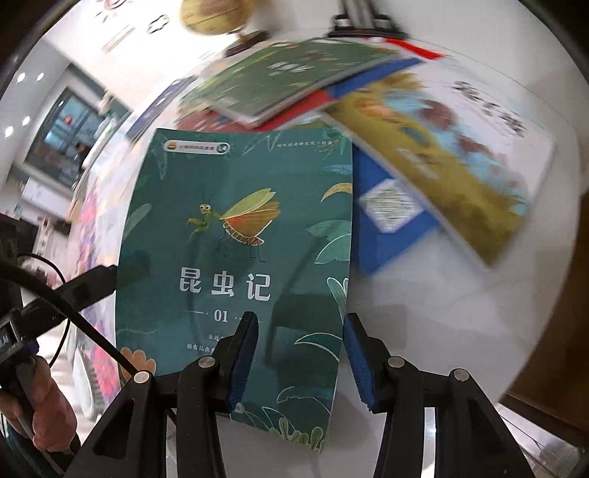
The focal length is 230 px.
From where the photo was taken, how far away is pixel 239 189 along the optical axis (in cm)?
15.1

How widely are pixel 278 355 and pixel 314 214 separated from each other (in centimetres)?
8.7

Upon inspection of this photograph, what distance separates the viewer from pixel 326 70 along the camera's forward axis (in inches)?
6.58

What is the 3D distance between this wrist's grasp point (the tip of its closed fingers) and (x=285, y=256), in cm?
3.9

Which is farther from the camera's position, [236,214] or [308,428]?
[236,214]

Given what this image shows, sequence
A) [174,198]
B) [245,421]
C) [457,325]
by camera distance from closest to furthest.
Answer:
[457,325] < [245,421] < [174,198]

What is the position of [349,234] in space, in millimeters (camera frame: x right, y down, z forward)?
(31, -14, 130)

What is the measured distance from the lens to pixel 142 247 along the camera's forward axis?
135mm

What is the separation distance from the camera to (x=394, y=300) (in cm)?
11.8

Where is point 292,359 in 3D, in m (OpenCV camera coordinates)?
(-0.002, 0.058, 0.121)

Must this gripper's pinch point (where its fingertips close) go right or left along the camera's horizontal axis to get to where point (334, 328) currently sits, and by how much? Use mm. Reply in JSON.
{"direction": "right", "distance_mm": 20}

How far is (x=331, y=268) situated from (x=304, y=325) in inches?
1.41

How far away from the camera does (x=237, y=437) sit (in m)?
0.13

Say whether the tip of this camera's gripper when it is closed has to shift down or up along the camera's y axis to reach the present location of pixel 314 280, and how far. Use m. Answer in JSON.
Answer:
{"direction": "up", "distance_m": 0.024}

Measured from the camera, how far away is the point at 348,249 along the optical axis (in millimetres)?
128

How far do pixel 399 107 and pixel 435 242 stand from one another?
0.384 feet

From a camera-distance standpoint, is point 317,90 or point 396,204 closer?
point 396,204

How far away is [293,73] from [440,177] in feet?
0.61

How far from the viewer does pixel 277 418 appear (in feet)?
0.39

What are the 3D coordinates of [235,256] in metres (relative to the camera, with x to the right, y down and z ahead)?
(-0.039, -0.001, 0.142)

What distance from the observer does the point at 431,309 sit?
0.358ft

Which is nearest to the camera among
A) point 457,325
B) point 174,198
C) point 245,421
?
point 457,325

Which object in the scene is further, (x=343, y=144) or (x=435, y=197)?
(x=343, y=144)

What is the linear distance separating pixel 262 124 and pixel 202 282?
5.49 inches

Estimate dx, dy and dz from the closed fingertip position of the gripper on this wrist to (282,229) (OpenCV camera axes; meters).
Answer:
(-0.010, -0.055, 0.010)

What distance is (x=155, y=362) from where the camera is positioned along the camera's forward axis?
128mm

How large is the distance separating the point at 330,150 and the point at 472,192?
104 millimetres
